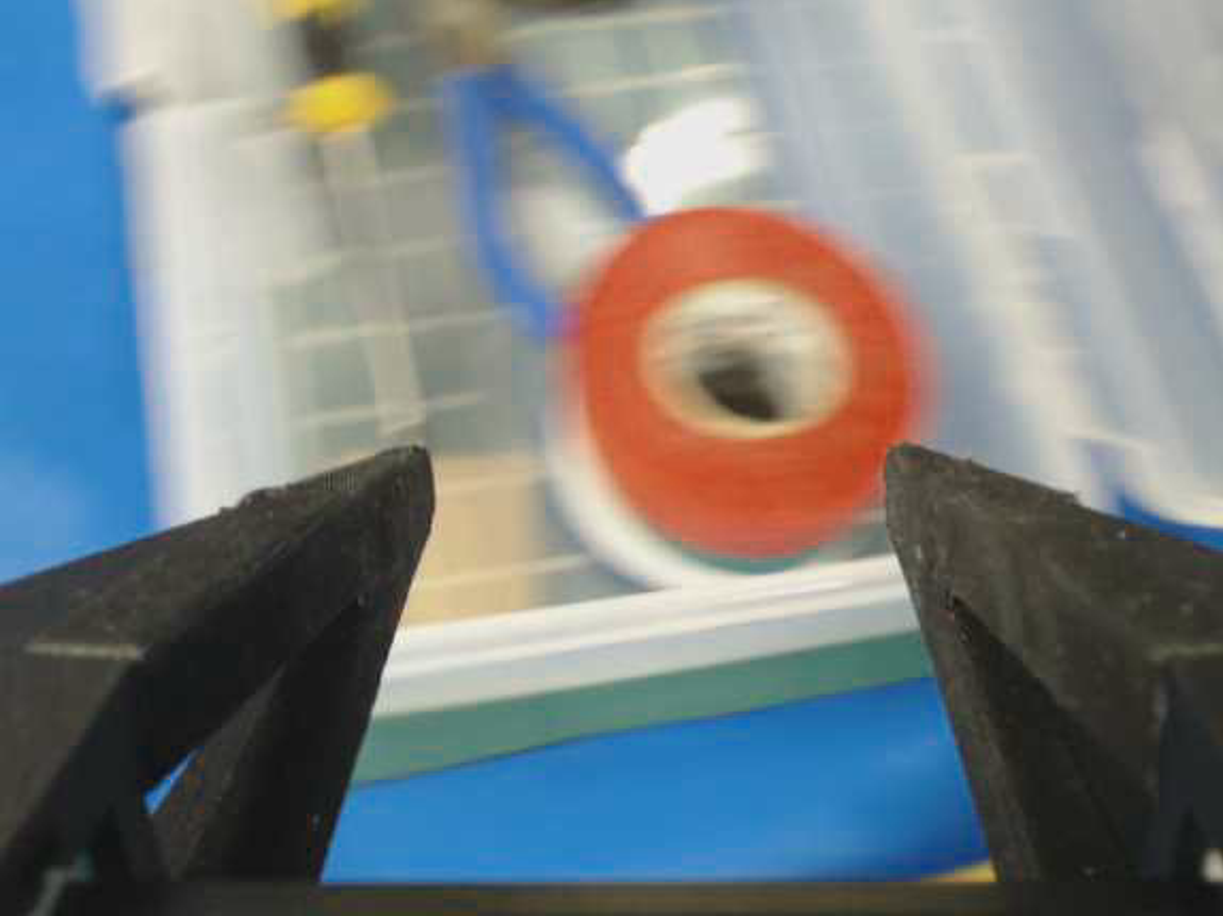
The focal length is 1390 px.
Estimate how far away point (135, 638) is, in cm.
9.2
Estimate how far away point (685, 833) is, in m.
0.321
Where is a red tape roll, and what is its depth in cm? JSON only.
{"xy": [740, 480], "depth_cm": 27.6}
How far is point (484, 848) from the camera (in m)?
0.317
